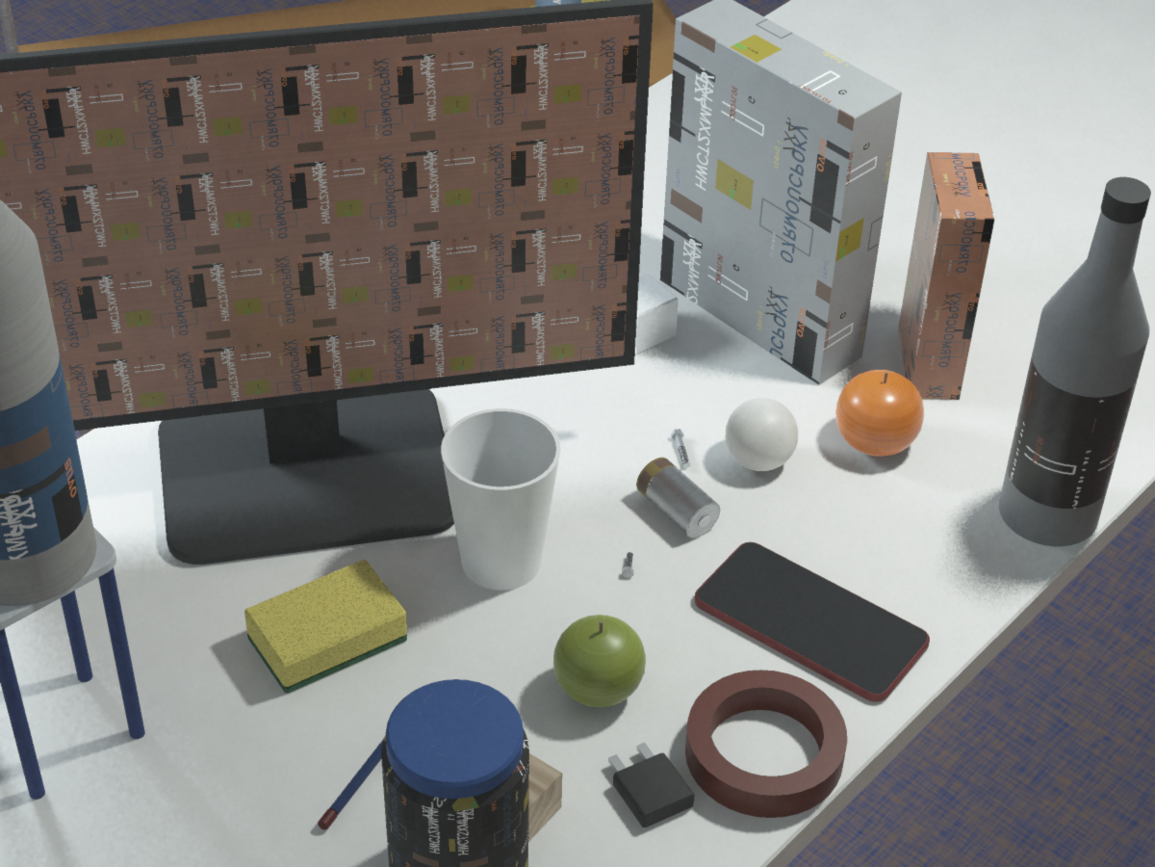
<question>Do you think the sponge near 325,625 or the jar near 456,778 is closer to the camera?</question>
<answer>The jar, I think.</answer>
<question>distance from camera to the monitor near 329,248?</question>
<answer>1.43 metres from the camera.</answer>
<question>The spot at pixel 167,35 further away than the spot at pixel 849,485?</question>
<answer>yes</answer>
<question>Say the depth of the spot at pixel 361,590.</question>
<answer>Estimated at 1.45 metres.</answer>
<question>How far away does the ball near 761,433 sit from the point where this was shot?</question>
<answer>Around 1.55 metres.</answer>
